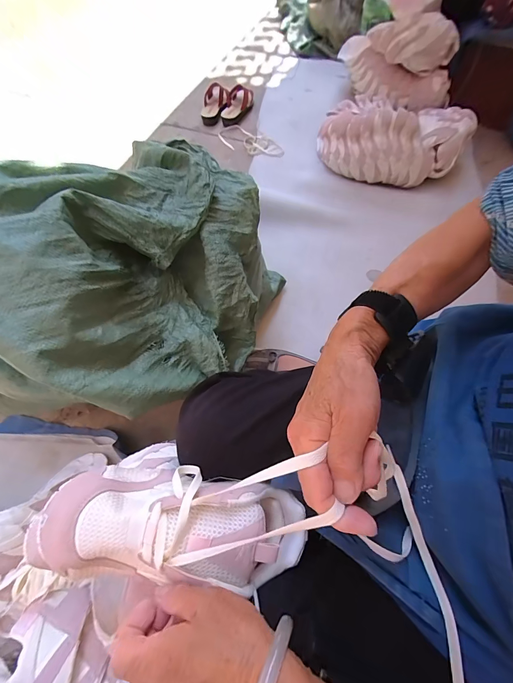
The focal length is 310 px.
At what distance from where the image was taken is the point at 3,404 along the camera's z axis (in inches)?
20.28

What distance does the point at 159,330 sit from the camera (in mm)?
538

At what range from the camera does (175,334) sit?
1.766 ft

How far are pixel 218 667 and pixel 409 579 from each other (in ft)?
0.600

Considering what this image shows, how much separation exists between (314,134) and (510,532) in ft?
5.052

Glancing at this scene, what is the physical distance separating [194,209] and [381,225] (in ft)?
2.142

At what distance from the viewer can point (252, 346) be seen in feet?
2.032

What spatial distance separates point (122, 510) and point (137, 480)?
46mm

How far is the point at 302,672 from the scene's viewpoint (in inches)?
7.62

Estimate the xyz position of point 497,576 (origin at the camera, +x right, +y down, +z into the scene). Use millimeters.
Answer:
(182, 178, 236)

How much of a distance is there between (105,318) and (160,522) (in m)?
0.294

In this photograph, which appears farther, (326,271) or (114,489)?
(326,271)

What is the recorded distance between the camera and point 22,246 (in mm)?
379

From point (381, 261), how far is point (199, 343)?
0.642 metres

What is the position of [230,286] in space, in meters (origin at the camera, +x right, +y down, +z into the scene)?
(-0.045, -0.097, 0.551)

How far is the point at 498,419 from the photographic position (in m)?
0.248

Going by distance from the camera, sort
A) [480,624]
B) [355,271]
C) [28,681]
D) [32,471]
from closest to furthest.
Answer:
[480,624] → [28,681] → [32,471] → [355,271]

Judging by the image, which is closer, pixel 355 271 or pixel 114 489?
pixel 114 489

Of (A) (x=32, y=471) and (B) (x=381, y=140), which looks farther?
(B) (x=381, y=140)

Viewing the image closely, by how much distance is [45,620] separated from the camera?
387 millimetres

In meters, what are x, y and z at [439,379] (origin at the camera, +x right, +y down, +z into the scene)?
(0.187, 0.039, 0.319)

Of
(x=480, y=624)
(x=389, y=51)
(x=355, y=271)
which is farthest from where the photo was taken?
(x=389, y=51)

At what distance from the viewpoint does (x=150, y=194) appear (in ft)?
1.750
